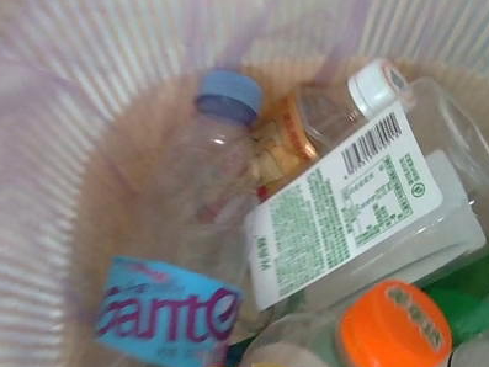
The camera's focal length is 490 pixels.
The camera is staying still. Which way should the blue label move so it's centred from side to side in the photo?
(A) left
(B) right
B
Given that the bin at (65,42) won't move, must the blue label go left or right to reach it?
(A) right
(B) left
B
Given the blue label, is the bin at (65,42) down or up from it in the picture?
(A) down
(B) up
B
